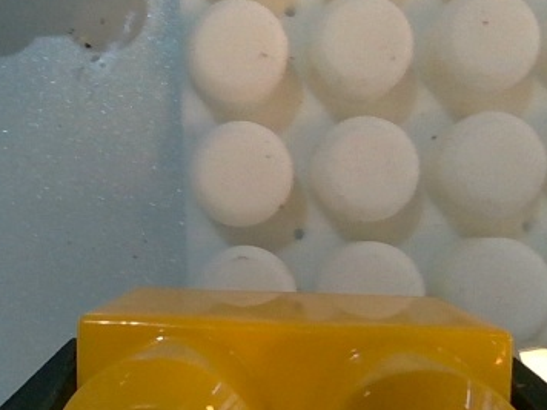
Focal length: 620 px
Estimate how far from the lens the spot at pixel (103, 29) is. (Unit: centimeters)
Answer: 18.0 centimeters
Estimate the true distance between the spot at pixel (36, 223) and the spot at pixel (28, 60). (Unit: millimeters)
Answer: 49 millimeters
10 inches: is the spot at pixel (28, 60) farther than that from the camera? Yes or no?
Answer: no
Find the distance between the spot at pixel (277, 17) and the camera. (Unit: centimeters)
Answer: 16.6 centimeters
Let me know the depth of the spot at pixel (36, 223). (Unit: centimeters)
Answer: 17.5 centimeters
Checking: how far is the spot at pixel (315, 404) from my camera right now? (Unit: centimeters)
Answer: 7.8 centimeters
